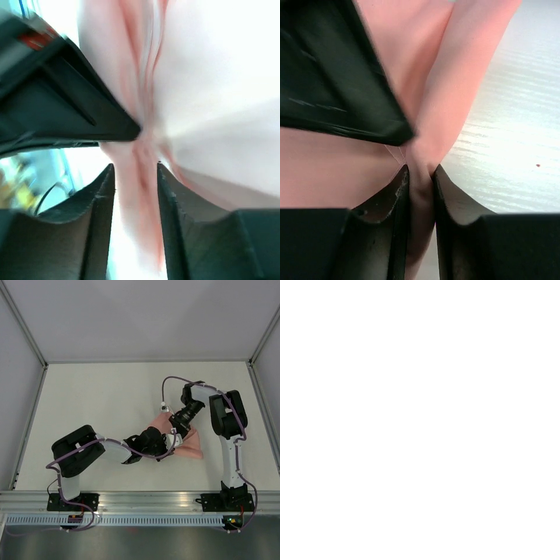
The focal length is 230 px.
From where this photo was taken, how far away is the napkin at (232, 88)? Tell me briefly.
Close to 10.6 centimeters.
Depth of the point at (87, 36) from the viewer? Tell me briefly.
It's 15.1 centimeters away.
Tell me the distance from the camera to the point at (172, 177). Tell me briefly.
It's 12.3 centimeters away.
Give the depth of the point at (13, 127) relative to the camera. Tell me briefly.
Approximately 11.6 centimeters.
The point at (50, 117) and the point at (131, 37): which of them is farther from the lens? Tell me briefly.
It would be the point at (131, 37).
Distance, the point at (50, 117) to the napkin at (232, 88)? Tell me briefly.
Roughly 9.9 centimeters.
